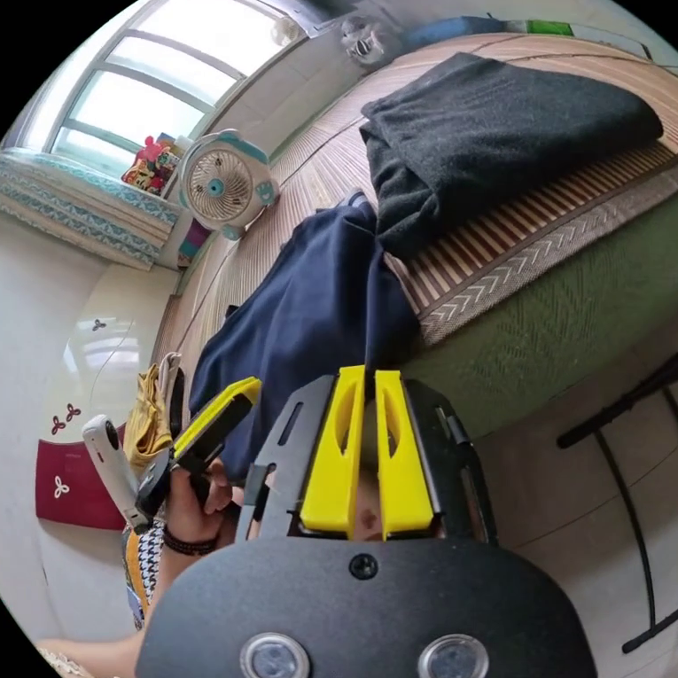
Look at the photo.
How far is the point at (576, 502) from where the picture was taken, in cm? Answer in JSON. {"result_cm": 33.2}
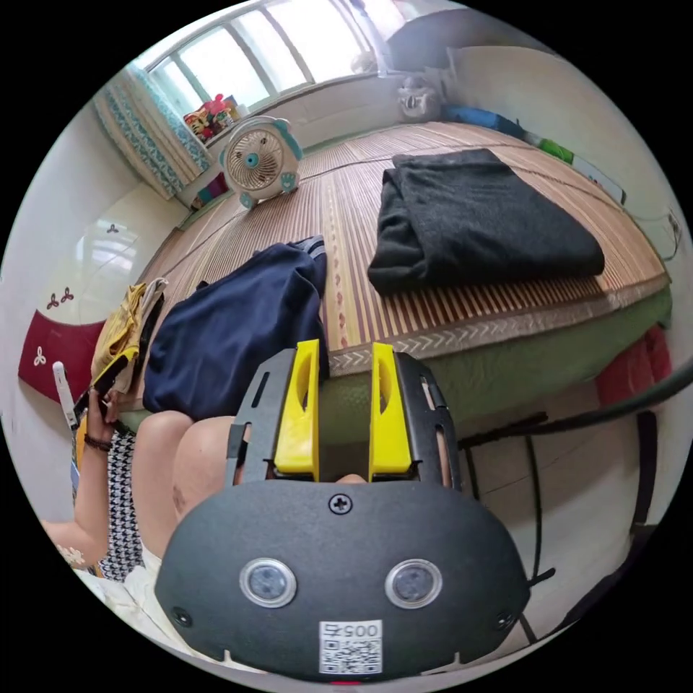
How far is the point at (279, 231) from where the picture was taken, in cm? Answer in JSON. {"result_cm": 46.2}
